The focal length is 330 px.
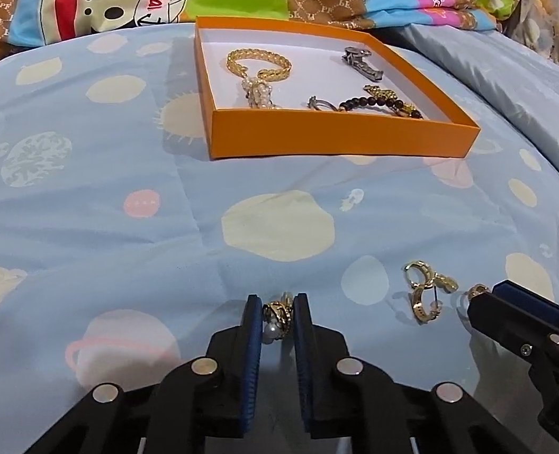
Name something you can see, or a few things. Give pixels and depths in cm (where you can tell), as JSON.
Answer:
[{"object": "orange tray", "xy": [340, 135], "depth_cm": 18.9}, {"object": "dark bead bracelet", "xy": [374, 102]}, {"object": "gold chain bracelet", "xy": [258, 62]}, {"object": "light blue bedsheet", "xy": [118, 204], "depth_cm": 14.9}, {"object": "silver ring", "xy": [316, 102]}]

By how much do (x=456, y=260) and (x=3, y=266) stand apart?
235 millimetres

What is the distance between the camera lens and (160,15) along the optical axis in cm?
33.4

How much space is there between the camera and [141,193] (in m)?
0.156

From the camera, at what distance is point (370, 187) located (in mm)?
187

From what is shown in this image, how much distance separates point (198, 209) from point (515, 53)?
0.861m

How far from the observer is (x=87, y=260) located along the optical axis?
0.415 feet

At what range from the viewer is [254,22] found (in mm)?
298

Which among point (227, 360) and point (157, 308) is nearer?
point (227, 360)

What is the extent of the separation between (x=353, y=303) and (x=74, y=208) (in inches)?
5.64

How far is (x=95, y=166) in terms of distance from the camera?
0.162m

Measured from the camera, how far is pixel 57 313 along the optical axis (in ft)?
0.355

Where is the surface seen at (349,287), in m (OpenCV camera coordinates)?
(0.031, 0.027, 0.142)

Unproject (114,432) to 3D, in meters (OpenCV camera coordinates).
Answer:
(-0.034, 0.043, 0.051)

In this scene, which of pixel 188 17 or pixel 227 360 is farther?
pixel 188 17

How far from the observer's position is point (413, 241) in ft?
0.544

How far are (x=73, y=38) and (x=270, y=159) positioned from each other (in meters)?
0.317

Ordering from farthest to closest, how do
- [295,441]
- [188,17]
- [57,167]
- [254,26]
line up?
[188,17] → [254,26] → [57,167] → [295,441]
